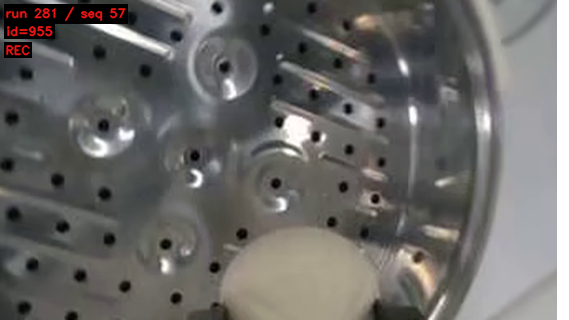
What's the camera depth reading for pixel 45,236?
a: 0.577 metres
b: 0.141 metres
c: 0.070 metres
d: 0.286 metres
d
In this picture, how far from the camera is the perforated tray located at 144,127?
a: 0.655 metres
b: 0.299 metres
b
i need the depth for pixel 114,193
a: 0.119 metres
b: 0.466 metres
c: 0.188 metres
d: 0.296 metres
d
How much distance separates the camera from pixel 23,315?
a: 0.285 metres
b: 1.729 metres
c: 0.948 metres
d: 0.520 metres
a
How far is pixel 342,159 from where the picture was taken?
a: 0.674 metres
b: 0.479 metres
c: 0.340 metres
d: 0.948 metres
c
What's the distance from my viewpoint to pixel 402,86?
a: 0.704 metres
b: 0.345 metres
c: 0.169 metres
b
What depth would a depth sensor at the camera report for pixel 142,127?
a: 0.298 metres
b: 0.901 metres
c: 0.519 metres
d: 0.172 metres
a
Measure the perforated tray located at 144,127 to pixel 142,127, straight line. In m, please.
0.001 metres.
